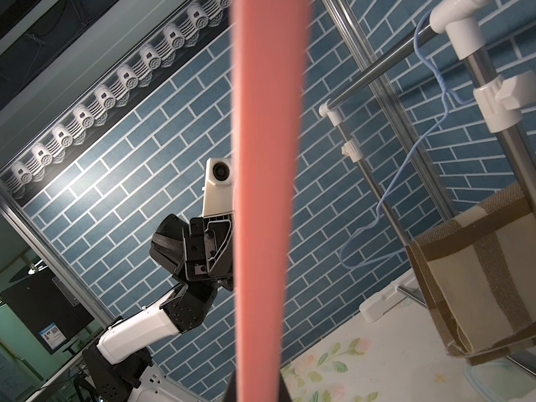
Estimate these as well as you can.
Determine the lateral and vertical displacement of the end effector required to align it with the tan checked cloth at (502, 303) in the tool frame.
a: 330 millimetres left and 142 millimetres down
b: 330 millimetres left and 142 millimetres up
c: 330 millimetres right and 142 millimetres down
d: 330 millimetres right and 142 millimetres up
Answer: c: 330 millimetres right and 142 millimetres down
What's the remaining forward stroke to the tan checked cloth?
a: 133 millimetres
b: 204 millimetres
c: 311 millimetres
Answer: b: 204 millimetres
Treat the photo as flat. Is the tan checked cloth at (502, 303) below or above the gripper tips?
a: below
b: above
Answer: b: above
